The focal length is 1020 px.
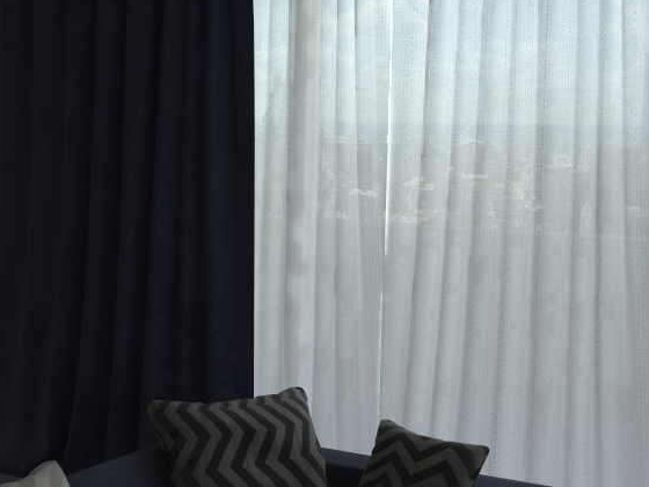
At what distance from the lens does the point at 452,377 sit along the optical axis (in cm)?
409

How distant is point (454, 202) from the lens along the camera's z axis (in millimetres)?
4003

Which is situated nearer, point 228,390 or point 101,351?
point 228,390

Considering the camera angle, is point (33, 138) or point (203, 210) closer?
point (203, 210)

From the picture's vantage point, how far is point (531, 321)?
12.6ft

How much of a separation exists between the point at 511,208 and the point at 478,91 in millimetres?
482

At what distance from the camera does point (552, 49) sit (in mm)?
3739

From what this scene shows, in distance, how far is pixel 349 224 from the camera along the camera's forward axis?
4.26 m

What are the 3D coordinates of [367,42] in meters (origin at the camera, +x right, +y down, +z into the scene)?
(0.18, -0.83, 4.18)

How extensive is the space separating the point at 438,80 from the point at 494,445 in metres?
1.44

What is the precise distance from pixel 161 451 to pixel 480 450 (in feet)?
3.41

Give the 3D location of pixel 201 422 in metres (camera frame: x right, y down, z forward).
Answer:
(-0.40, 0.58, 3.39)

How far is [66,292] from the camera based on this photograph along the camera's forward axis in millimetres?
4937

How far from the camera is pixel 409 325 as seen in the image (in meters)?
4.14

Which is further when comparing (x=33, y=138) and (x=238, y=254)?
(x=33, y=138)

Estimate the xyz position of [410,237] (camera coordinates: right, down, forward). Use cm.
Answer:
(35, -3, 415)

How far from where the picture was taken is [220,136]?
447 cm

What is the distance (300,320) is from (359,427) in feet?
1.68

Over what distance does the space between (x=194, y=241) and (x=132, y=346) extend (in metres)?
0.59

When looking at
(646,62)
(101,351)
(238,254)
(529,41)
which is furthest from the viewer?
(101,351)

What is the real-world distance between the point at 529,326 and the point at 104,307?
205cm

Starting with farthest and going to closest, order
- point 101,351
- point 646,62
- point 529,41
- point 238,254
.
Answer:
point 101,351, point 238,254, point 529,41, point 646,62

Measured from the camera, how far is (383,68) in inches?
162
